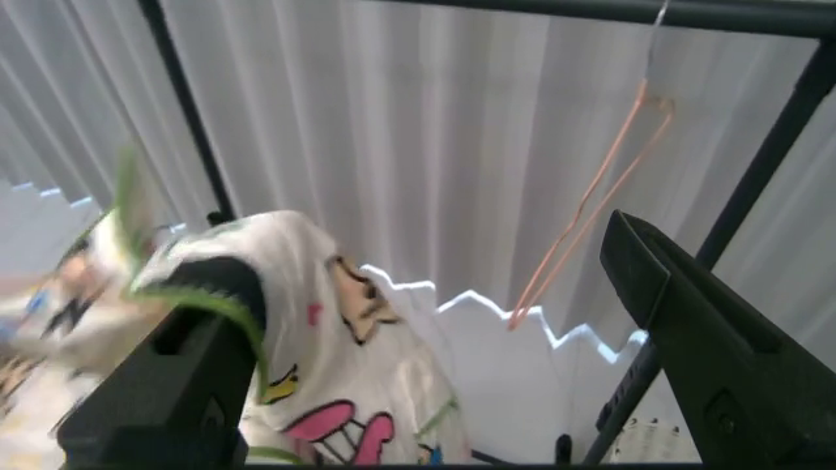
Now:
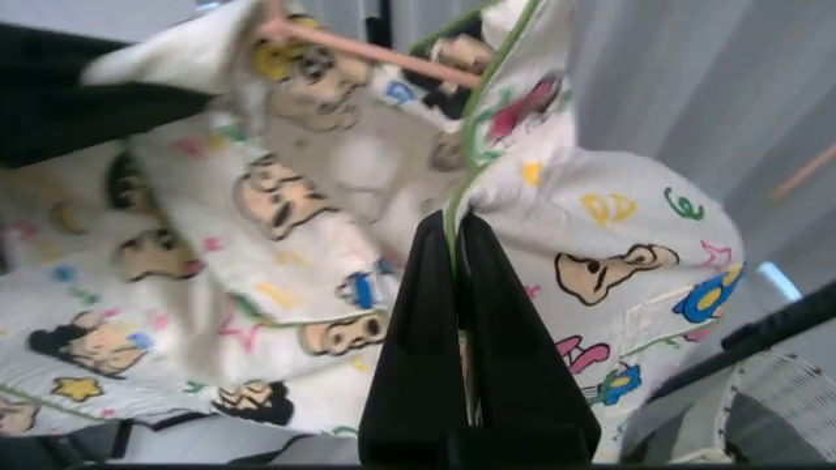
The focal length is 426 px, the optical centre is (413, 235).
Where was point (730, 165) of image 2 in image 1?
[568, 258]
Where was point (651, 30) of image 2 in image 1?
[469, 168]
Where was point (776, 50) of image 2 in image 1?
[560, 169]
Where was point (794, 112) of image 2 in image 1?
[593, 211]
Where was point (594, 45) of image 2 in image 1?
[431, 185]
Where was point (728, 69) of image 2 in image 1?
[534, 188]
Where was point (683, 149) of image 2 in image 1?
[529, 253]
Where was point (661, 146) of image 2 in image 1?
[512, 254]
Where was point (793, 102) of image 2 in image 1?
[588, 203]
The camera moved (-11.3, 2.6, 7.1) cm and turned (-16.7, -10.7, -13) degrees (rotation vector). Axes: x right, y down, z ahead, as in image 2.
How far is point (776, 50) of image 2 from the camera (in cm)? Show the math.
Same point in image 1: (560, 169)
Lens distortion: too large to triangulate
Depth by eye: about 85.6 cm
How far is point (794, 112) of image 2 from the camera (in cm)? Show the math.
Same point in image 1: (593, 211)
Lens distortion: too large to triangulate
Depth by eye: about 90.8 cm
